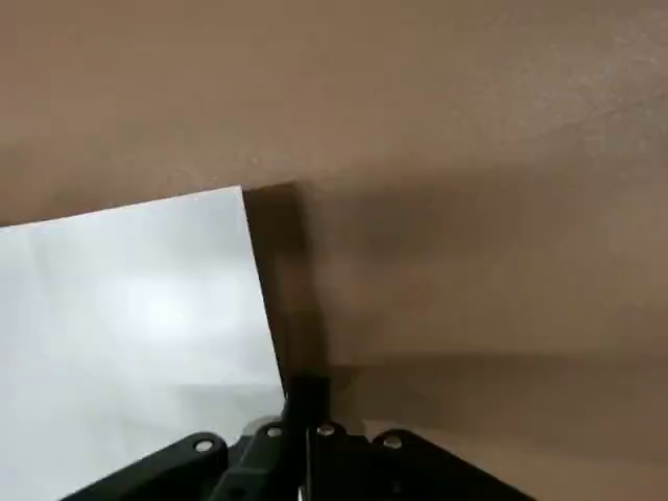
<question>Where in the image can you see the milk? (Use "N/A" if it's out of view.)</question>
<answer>N/A</answer>
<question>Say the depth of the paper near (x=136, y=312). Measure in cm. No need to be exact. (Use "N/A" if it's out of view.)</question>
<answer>17</answer>
